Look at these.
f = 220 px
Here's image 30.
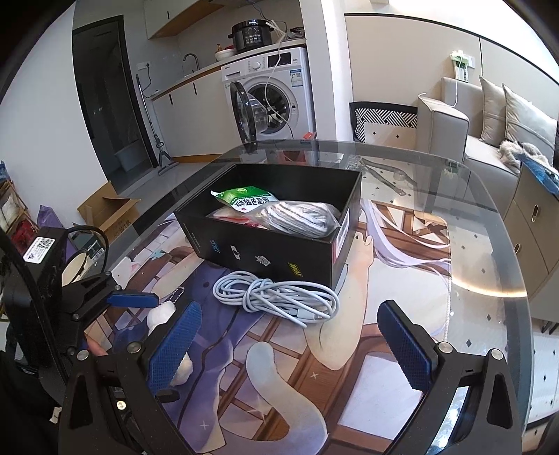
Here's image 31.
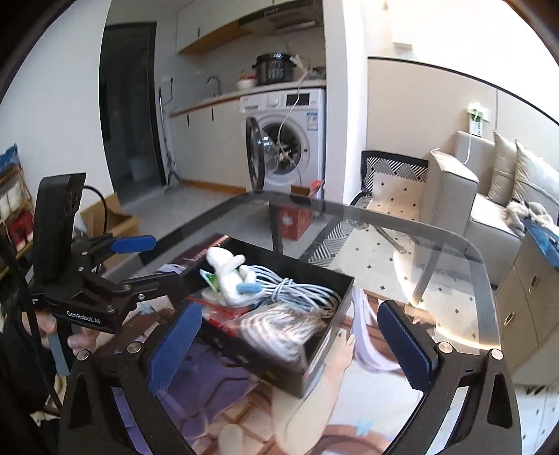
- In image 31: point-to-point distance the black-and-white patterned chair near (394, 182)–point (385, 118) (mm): 508
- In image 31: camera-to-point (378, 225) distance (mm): 495
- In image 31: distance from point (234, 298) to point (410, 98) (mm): 1695
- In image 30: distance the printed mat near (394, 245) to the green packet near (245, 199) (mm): 182
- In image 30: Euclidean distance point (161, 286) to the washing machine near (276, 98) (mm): 1272
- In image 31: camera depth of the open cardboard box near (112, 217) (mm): 1056
